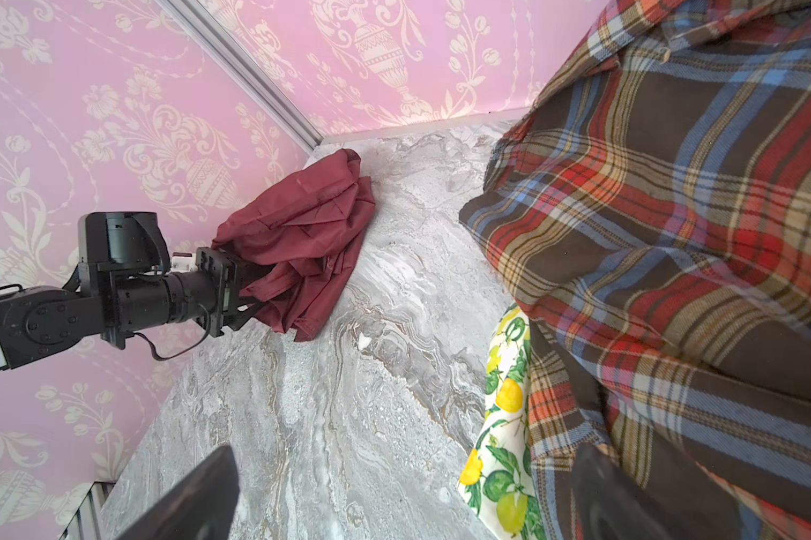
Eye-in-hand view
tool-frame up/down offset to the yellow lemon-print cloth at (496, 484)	down by 0.145 m
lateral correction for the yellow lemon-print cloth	right
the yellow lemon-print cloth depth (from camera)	0.238 m
